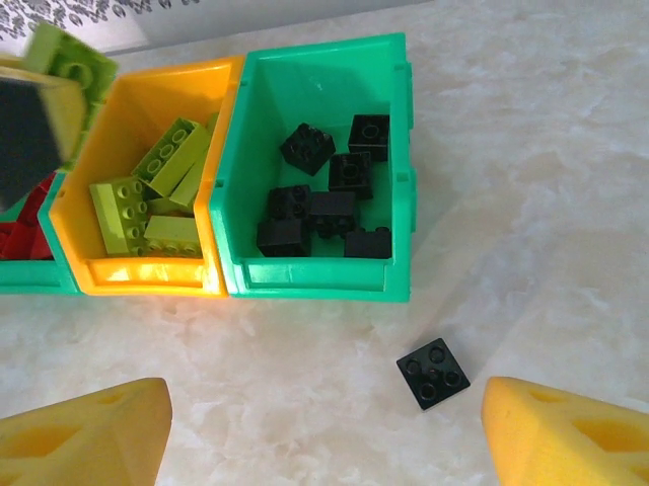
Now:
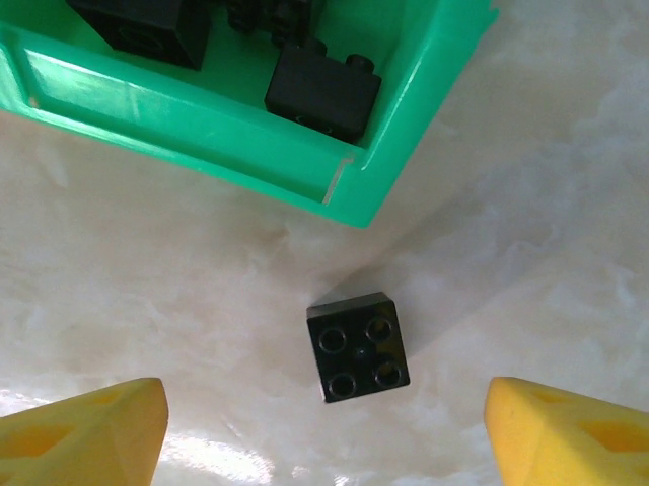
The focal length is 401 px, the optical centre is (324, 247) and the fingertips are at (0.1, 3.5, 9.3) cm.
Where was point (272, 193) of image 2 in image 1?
[358, 296]
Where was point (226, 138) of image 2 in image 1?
[330, 275]
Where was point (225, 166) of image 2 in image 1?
[333, 288]
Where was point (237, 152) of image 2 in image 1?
[337, 279]
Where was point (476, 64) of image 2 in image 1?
[444, 215]
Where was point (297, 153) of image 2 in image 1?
[363, 270]
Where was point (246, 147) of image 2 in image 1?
[341, 275]
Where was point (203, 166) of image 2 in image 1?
[322, 292]
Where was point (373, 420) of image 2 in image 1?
[466, 433]
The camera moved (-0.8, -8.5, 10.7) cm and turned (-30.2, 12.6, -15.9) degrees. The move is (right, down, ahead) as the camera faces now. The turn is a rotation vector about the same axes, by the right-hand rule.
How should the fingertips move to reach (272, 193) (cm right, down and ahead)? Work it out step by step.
In image 1: (358, 296)
Lens distortion: small
Corrected for the turn = (358, 296) rotated by (30.2, -12.6, 15.9) degrees = (283, 72)
Disparity in y = 72 - 193 = -121 px
Pixels from centre = 72 - 247 = -175 px
Depth = (focal length * move down - pixels from centre * move ahead) / disparity = (401 * (-8.5) - (-175) * 10.7) / (-121) = (-3408.5 - (-1872.5)) / (-121) = -1536 / (-121) = 12.7 cm
Right of the camera = (x - centre x) * depth / focal length = (272 - 324) * 12.7 / 401 = -1.6 cm
Down from the camera = (y - centre y) * depth / focal length = (193 - 247) * 12.7 / 401 = -1.7 cm
From the fingertips = (right, down, depth) - fingertips = (-1.6, -1.7, 12.7) - (0.1, 3.5, 9.3) = (-1.7, -5.2, 3.4) cm
Between the fingers? no
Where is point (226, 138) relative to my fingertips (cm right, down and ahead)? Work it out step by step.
In image 1: (330, 275)
Lens distortion: small
Corrected for the turn = (330, 275) rotated by (30.2, -12.6, 15.9) degrees = (259, 37)
Disparity in y = 37 - 138 = -101 px
Pixels from centre = 37 - 247 = -210 px
Depth = (focal length * move down - pixels from centre * move ahead) / disparity = (401 * (-8.5) - (-210) * 10.7) / (-101) = (-3408.5 - (-2247)) / (-101) = -1161.5 / (-101) = 11.5 cm
Right of the camera = (x - centre x) * depth / focal length = (226 - 324) * 11.5 / 401 = -2.8 cm
Down from the camera = (y - centre y) * depth / focal length = (138 - 247) * 11.5 / 401 = -3.1 cm
From the fingertips = (right, down, depth) - fingertips = (-2.8, -3.1, 11.5) - (0.1, 3.5, 9.3) = (-2.9, -6.6, 2.2) cm
Between the fingers? no
